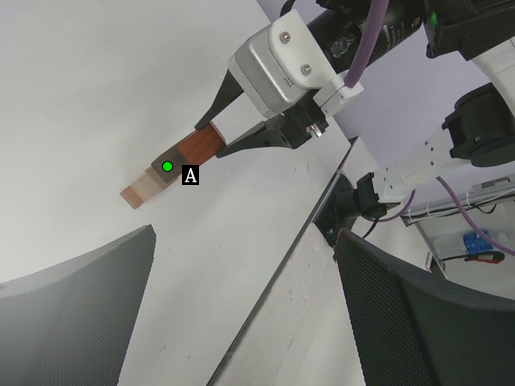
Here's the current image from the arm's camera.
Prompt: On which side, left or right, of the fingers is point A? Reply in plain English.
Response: Left!

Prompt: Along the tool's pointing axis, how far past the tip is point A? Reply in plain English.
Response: About 6.5 inches, forward only.

